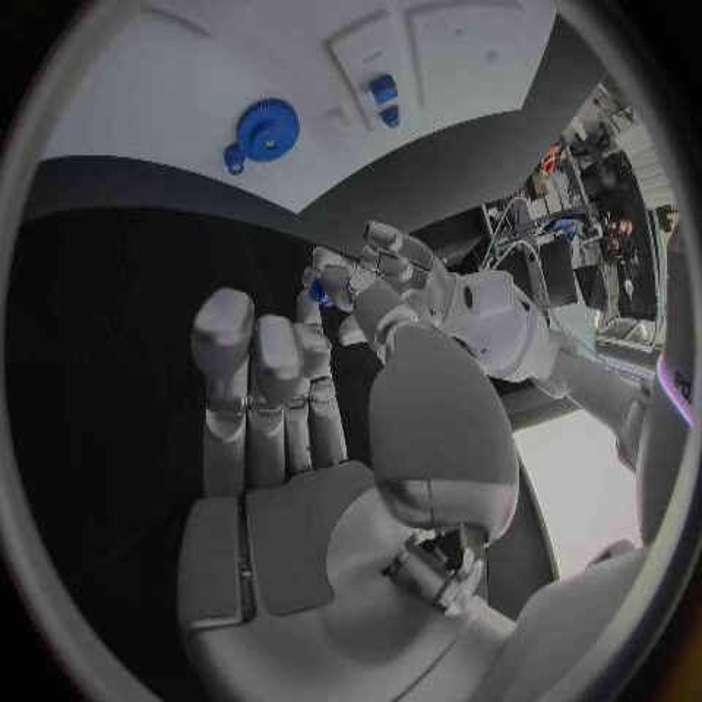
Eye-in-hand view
Input: From the camera, how far is pixel 364,164?
Output: 24cm
Input: Camera-to-pixel 487,190 range?
Output: 39cm
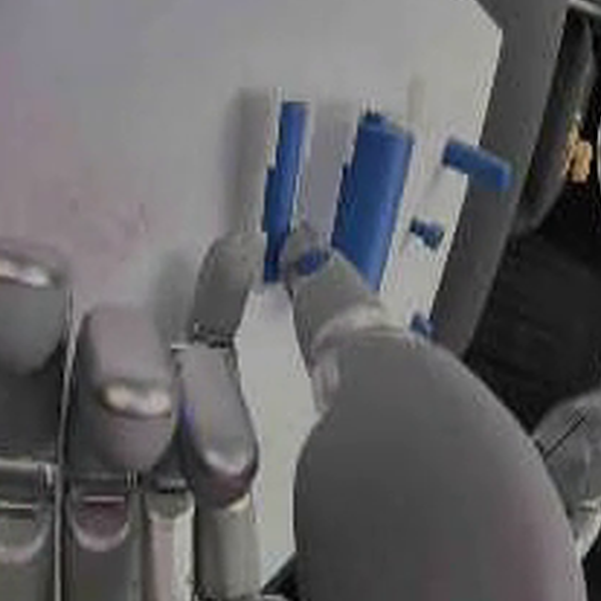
Input: From the camera, how far is the blue block at 373,201?
Output: 15cm
Input: Camera-to-pixel 56,187 range?
Output: 8cm
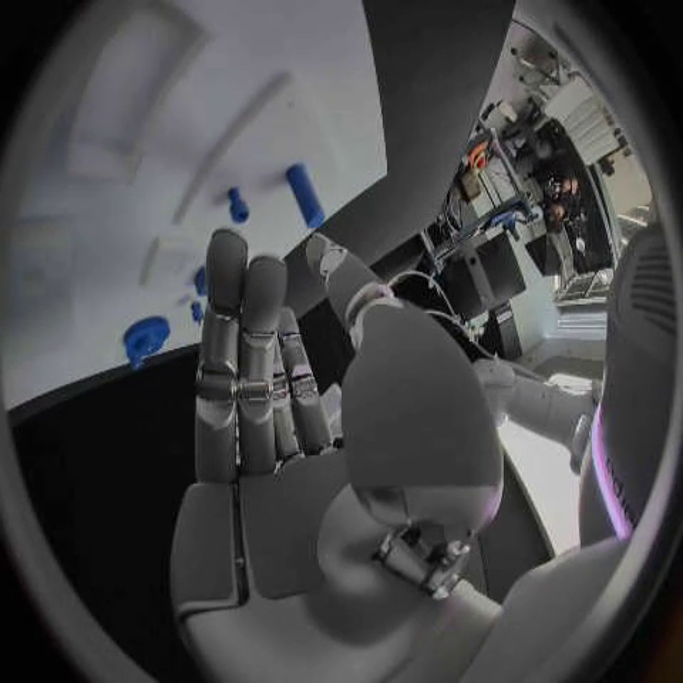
Input: From the camera, how far is pixel 171,343?
Output: 24cm
Input: Camera-to-pixel 238,157 range?
Output: 9cm
